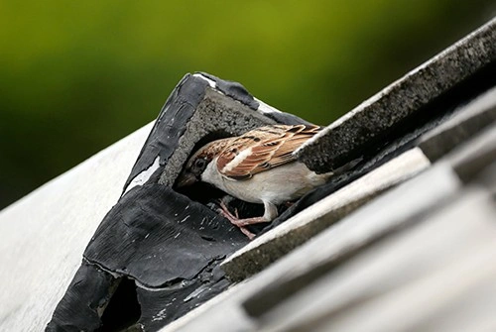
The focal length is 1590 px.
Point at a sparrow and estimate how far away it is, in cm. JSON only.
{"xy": [256, 168], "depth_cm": 109.7}
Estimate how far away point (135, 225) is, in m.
1.00
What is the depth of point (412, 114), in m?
0.89
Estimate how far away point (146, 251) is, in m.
0.99
